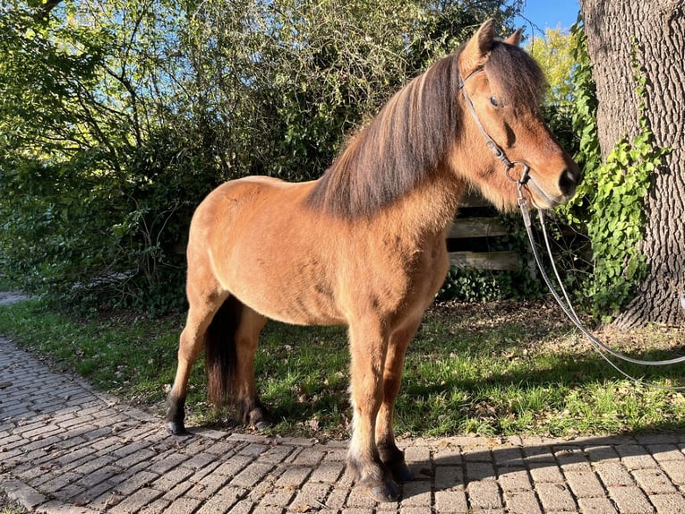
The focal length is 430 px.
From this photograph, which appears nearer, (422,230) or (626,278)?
(422,230)

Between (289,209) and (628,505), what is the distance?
9.12 feet

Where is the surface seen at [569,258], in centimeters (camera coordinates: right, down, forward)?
(355, 2, 666)

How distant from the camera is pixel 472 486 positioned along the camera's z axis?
8.79 feet

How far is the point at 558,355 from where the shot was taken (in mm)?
4643

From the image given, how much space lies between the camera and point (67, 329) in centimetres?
731

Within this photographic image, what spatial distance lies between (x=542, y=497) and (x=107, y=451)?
124 inches

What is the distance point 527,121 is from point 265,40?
18.1 ft

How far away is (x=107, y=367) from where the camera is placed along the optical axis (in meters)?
5.34

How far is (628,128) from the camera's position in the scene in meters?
4.78

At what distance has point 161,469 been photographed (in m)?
3.06

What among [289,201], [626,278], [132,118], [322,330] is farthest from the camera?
[132,118]

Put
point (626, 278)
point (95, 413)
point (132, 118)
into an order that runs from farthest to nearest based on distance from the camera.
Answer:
point (132, 118)
point (626, 278)
point (95, 413)

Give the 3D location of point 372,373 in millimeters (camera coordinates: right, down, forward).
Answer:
(178, 704, 2563)

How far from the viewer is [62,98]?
297 inches

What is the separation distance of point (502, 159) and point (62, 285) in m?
8.81

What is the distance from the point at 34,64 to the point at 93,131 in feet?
4.40

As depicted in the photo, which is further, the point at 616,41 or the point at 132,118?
the point at 132,118

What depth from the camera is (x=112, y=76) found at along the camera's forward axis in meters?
7.97

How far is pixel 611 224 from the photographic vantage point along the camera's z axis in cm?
513

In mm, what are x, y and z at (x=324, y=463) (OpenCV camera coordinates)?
(-128, 1476, 3041)

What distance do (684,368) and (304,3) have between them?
656cm

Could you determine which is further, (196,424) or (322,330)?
(322,330)
